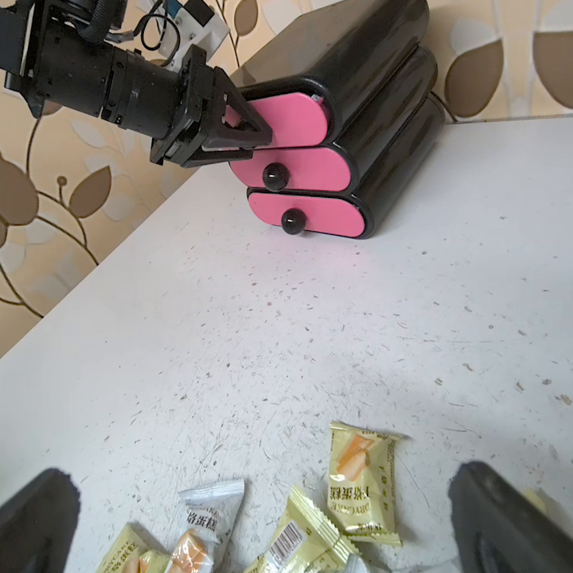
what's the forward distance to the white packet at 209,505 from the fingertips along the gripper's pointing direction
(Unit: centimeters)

~13.6 cm

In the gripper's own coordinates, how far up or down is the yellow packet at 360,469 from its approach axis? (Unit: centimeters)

14.2 cm down

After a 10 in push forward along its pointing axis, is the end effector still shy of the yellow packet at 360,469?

no

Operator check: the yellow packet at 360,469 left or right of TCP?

right

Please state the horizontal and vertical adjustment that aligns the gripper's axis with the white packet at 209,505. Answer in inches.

1.4 in left, 8.0 in down

